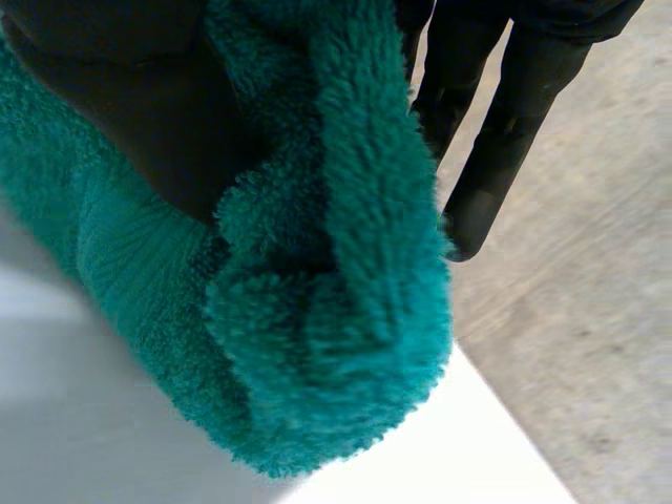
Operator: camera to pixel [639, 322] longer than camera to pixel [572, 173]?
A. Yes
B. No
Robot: B. No
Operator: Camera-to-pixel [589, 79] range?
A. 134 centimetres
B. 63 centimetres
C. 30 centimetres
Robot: B. 63 centimetres
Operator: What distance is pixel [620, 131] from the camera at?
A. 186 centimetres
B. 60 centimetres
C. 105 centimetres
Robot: B. 60 centimetres
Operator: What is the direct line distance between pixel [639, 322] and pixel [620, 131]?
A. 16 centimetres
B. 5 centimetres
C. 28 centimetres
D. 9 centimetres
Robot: C. 28 centimetres
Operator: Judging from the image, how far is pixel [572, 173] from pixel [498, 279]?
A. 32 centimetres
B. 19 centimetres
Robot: B. 19 centimetres
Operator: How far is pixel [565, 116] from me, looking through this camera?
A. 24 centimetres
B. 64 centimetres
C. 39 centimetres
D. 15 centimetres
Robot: B. 64 centimetres
